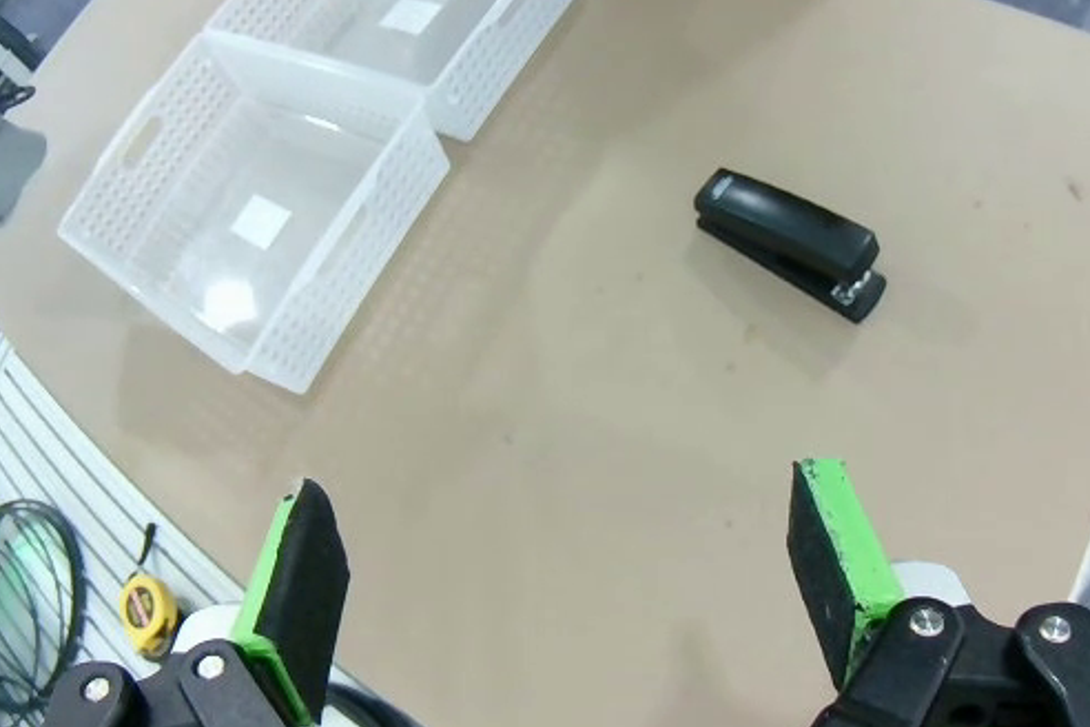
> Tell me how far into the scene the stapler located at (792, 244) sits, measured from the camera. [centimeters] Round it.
Maybe 43 cm.
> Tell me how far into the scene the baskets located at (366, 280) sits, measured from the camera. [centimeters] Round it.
Maybe 52 cm.
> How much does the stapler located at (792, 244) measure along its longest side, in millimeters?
It's 118 mm long.
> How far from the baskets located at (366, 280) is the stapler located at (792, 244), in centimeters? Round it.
About 28 cm apart.
